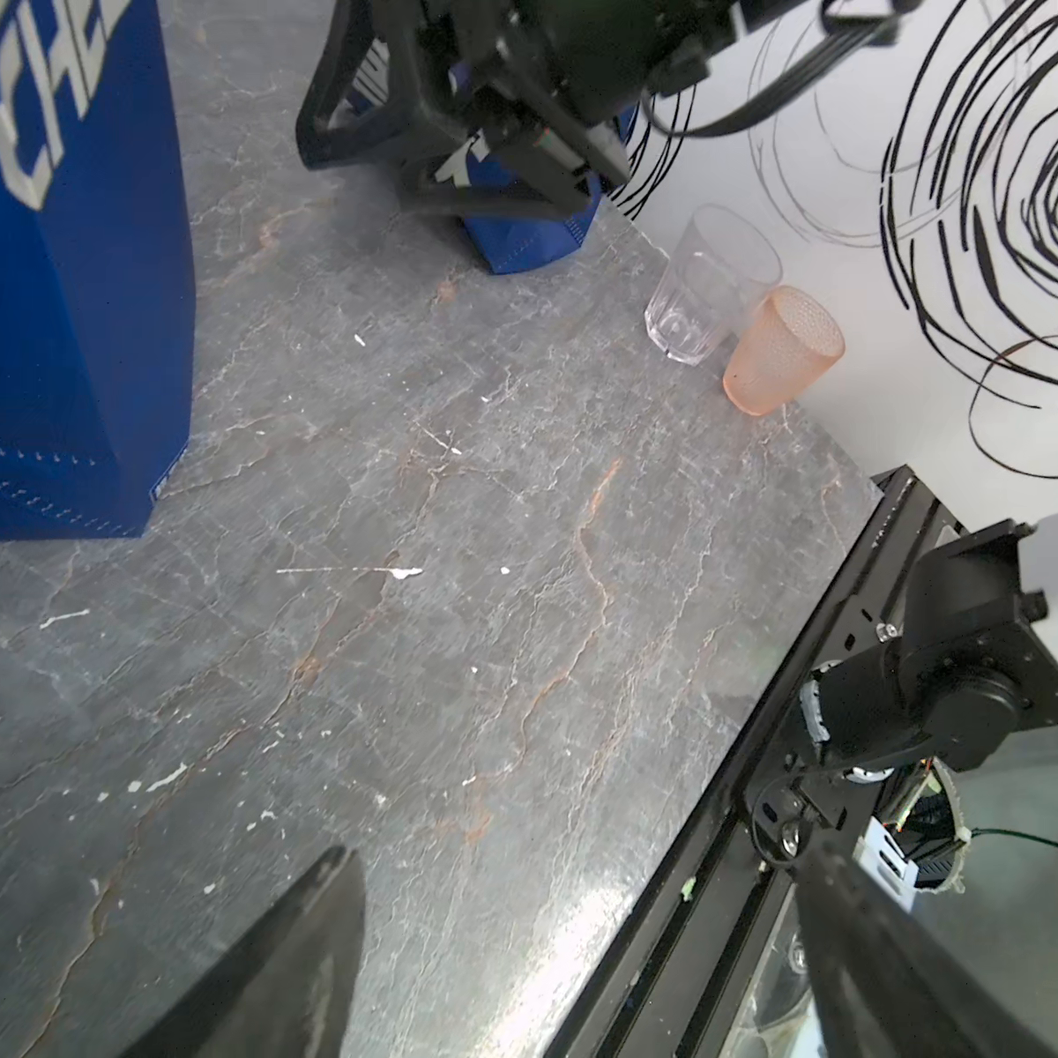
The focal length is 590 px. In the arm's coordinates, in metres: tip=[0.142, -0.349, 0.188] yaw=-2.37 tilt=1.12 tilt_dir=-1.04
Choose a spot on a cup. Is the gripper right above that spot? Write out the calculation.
Cup: pixel (787, 350)
Spot straight below the gripper: (371, 923)
Gap right in the image ≈ 0.231 m
Gap up in the image ≈ 0.351 m
Image right, in the arm's axes = (cos(yaw), sin(yaw)) = (cos(-2.37), sin(-2.37)) = (-0.717, -0.697)
Image up, in the arm's axes = (-sin(yaw), cos(yaw)) = (0.697, -0.717)
Move = gap right * image right + gap up * image up = 0.231 * (-0.717, -0.697) + 0.351 * (0.697, -0.717) = (0.079, -0.413) m
Target = tip + move = (0.142, -0.349) + (0.079, -0.413) = (0.221, -0.762) m
Length of the move = sqrt(0.079^2 + (-0.413)^2) = 0.420 m
Lined up (within 0.02 m)? 0.420 >= 0.02, so no
